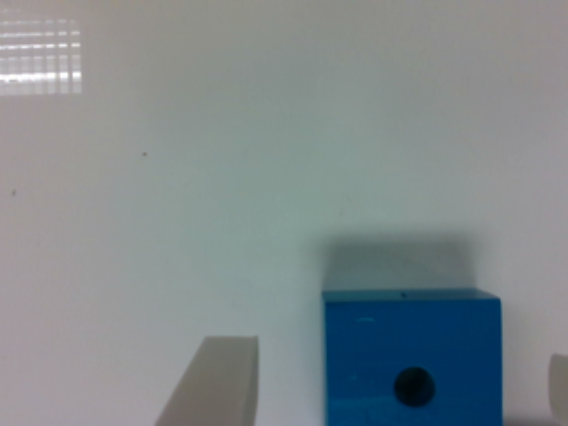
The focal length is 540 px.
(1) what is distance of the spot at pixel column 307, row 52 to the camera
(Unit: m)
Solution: Approximately 0.246m
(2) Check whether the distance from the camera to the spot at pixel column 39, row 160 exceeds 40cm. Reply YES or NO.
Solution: NO
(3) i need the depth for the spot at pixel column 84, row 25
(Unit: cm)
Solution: Approximately 24.5cm
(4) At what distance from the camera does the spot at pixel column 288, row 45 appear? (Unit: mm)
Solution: Approximately 246mm
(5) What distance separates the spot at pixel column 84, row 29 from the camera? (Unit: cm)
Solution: Approximately 24.5cm
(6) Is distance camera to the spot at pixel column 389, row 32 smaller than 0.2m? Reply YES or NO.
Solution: NO
